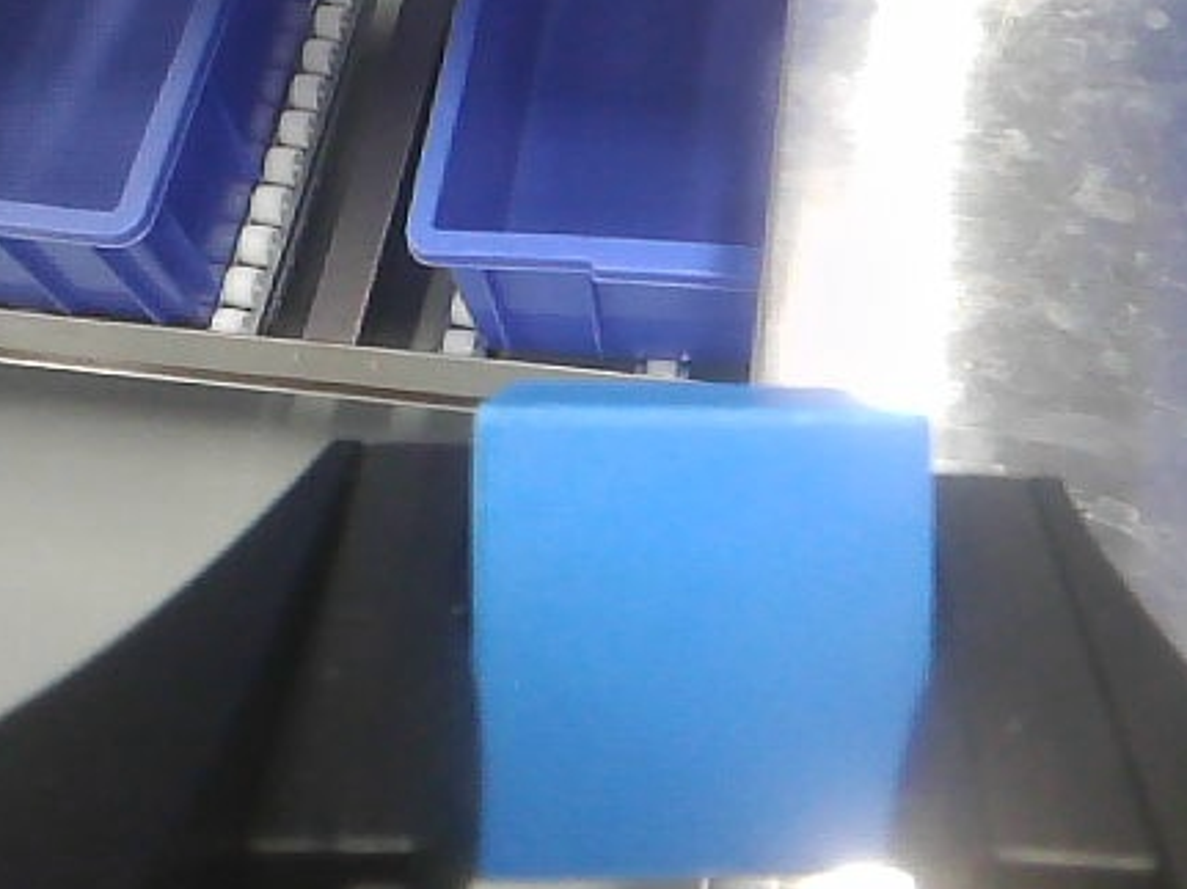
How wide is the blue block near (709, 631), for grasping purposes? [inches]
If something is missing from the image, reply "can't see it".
Roughly 1.3 in.
